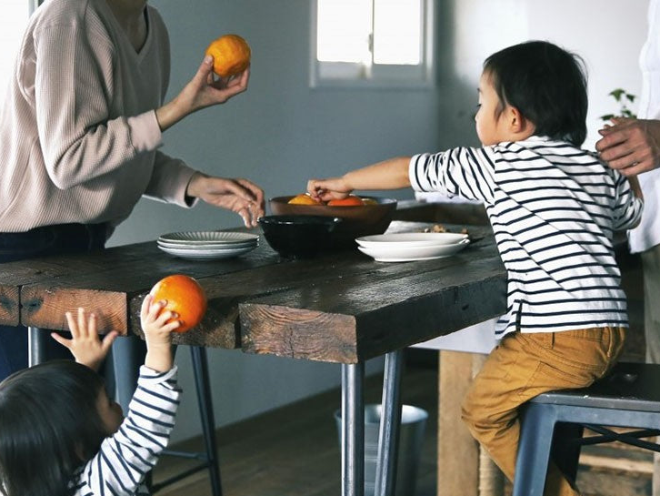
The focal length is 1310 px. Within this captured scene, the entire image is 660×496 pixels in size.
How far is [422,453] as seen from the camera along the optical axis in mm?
4461

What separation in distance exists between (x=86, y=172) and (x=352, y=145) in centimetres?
333

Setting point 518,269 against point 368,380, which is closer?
point 518,269

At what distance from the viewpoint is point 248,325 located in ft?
6.22

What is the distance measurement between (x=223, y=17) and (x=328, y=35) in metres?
0.93

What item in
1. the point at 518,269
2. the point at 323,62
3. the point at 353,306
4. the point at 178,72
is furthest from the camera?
the point at 323,62

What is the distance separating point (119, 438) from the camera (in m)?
1.81

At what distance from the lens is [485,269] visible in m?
2.27

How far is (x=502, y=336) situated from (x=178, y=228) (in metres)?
2.41

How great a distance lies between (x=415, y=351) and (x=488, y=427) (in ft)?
12.6

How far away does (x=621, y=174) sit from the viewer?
7.41 ft

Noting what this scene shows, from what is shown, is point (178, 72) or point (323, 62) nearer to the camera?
point (178, 72)

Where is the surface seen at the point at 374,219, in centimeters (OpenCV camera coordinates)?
(9, -5, 252)

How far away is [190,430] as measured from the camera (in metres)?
4.60

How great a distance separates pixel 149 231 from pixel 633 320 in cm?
167

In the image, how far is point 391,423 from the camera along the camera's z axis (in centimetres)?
236

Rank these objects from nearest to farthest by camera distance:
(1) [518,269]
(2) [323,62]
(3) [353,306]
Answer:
(3) [353,306]
(1) [518,269]
(2) [323,62]

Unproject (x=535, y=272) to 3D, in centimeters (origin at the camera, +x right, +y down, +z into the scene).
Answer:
(35, 4, 220)

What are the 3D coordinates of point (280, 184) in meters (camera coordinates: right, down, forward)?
(-0.19, -0.25, 5.15)

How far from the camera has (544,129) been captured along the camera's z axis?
88.6 inches

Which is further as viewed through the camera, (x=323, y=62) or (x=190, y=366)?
(x=323, y=62)

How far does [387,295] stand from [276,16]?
3235mm

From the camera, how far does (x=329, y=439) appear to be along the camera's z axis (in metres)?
4.64
